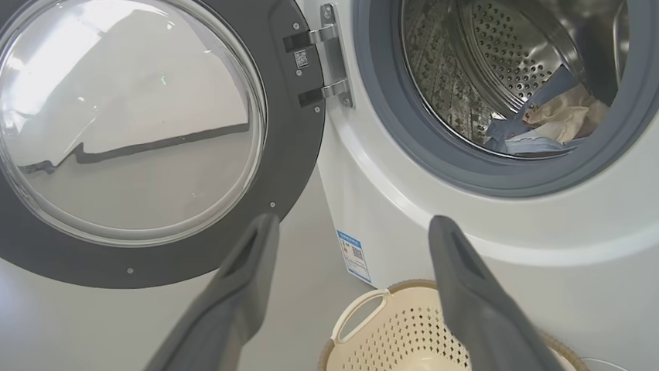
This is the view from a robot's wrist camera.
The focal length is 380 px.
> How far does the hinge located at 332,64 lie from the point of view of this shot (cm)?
52.9 cm
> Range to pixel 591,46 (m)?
0.591 m
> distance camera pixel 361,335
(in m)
0.543 m
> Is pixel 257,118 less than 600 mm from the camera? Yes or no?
yes
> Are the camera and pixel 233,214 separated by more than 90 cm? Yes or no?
no
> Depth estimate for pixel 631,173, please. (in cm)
32.2 cm
